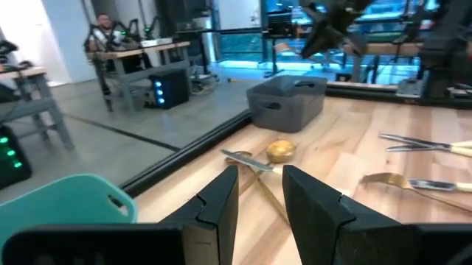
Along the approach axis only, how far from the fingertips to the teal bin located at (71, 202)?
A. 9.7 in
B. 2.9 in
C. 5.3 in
C
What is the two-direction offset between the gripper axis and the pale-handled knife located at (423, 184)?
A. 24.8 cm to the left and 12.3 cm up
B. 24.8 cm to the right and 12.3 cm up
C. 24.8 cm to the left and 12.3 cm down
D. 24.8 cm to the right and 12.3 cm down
D
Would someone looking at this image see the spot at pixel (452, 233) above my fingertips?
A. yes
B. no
B
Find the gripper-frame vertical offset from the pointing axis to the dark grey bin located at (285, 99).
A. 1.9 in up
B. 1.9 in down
B
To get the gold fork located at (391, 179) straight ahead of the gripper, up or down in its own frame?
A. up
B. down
B
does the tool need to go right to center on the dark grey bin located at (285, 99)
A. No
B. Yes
B
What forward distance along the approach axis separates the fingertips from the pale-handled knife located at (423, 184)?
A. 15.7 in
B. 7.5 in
B
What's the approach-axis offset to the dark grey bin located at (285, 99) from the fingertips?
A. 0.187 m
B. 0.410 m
B
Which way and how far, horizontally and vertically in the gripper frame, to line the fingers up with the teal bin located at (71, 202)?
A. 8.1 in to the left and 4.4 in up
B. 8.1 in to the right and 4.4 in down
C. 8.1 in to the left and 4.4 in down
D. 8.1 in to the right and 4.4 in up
C
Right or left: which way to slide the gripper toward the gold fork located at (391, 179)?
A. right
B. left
A
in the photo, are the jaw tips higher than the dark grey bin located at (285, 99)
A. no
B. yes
A
